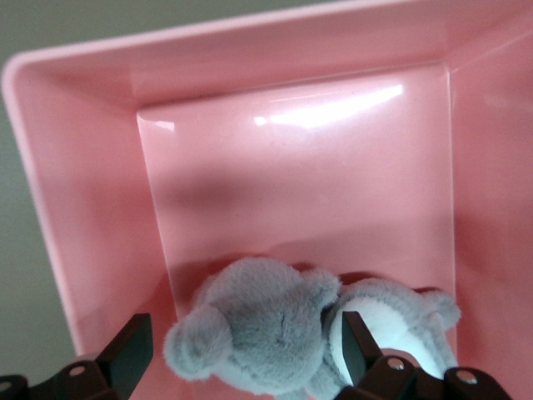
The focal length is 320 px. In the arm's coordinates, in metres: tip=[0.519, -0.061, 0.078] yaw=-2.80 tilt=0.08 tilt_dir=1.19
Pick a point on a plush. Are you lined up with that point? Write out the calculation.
Plush: at (260, 329)
Spot straight below the gripper: (251, 296)
Gap right in the picture ≈ 0.005 m
Gap up in the picture ≈ -0.017 m
Picture right, in the arm's axes = (cos(yaw), sin(yaw)) = (cos(-2.80), sin(-2.80)) = (-0.942, -0.335)
Picture up, in the arm's axes = (-sin(yaw), cos(yaw)) = (0.335, -0.942)
Move = gap right × picture right + gap up × picture up = 0.005 × (-0.942, -0.335) + (-0.017) × (0.335, -0.942) = (-0.010, 0.014) m
New position = tip + move = (0.519, -0.061) + (-0.010, 0.014) = (0.509, -0.047) m
Length of the move = √((-0.010)² + 0.014²) = 0.017 m
Lined up (within 0.02 m)? 0.017 < 0.02, so yes
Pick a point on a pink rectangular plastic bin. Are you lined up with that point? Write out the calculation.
Pink rectangular plastic bin: at (346, 137)
Spot straight below the gripper: (251, 296)
Gap right in the picture ≈ 0.063 m
Gap up in the picture ≈ 0.091 m
Picture right, in the arm's axes = (cos(yaw), sin(yaw)) = (cos(-2.80), sin(-2.80)) = (-0.942, -0.335)
Picture up, in the arm's axes = (-sin(yaw), cos(yaw)) = (0.335, -0.942)
Move = gap right × picture right + gap up × picture up = 0.063 × (-0.942, -0.335) + 0.091 × (0.335, -0.942) = (-0.029, -0.107) m
New position = tip + move = (0.519, -0.061) + (-0.029, -0.107) = (0.490, -0.168) m
Length of the move = √((-0.029)² + (-0.107)²) = 0.111 m
Lined up (within 0.02 m)? 0.111 ≥ 0.02, so no
